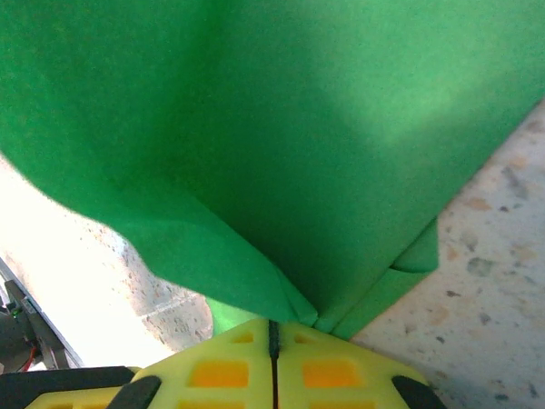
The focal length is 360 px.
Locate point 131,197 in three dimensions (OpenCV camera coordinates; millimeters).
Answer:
(-31, -1, 78)

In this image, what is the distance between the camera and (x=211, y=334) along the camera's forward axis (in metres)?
0.120

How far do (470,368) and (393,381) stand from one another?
0.042 feet

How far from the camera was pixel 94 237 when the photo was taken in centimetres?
17.8

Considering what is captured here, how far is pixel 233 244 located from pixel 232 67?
1.48 inches

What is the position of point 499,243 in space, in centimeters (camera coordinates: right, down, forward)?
(3.3, 0.6, 5.1)

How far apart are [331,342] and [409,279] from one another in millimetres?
24

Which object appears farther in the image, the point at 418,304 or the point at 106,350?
the point at 106,350

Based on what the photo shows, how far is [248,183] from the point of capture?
0.080m

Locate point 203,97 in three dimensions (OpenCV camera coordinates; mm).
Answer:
(-15, -23, 76)

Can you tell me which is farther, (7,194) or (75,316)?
(7,194)

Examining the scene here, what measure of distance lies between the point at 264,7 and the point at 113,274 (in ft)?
0.495

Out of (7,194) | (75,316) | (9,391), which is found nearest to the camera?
(9,391)

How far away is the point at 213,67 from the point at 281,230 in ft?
0.120

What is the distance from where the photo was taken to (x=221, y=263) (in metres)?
0.078

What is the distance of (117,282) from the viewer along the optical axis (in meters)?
0.172

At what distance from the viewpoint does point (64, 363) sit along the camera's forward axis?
0.356 metres

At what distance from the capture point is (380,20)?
0.051 m

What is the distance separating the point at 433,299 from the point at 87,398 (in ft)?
0.324

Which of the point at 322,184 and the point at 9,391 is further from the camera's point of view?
the point at 9,391

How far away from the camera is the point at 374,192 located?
0.060m

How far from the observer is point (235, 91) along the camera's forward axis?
72 millimetres

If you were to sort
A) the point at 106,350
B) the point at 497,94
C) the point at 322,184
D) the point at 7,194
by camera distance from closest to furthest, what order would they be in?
1. the point at 497,94
2. the point at 322,184
3. the point at 106,350
4. the point at 7,194
